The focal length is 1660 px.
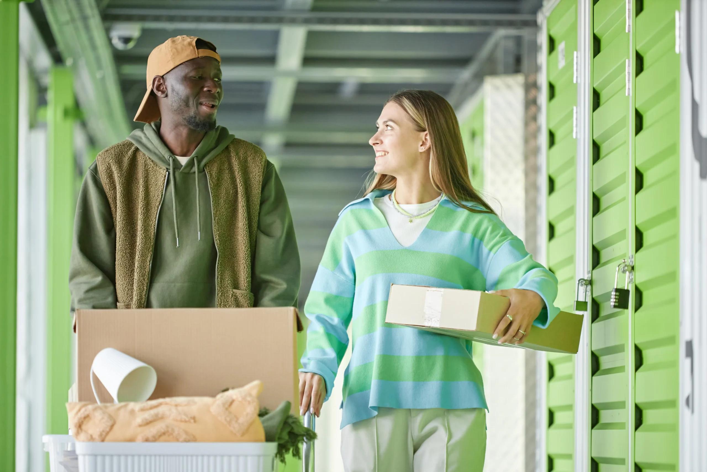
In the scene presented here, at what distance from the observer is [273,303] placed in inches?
175

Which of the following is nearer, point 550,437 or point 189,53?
point 189,53

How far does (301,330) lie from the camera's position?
3850 millimetres

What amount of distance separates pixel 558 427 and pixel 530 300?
310 centimetres

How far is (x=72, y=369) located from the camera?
37.9 ft

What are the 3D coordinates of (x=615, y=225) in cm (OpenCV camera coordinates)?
(87, -3, 551)

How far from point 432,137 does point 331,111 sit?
987 centimetres

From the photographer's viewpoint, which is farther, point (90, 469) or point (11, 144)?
point (11, 144)

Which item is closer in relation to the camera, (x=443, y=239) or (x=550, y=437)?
(x=443, y=239)

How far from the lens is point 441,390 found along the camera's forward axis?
392cm

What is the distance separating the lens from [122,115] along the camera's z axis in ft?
41.8

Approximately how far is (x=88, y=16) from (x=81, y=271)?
483cm

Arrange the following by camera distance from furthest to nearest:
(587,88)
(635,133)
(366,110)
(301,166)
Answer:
1. (301,166)
2. (366,110)
3. (587,88)
4. (635,133)

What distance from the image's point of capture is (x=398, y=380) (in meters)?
3.96

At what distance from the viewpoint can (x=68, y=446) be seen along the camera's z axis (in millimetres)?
3819

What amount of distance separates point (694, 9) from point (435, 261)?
933 millimetres

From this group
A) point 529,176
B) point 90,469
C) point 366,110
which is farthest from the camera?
point 366,110

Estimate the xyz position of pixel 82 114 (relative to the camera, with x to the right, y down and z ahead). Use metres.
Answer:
(-1.80, -0.80, 11.01)

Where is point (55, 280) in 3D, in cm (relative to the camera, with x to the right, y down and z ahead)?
(-194, 29, 1080)

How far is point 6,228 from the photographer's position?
249 inches

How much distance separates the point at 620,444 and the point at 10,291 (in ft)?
8.00

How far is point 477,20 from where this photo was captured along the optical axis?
8.95 metres

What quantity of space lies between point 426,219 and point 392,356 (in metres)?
0.41
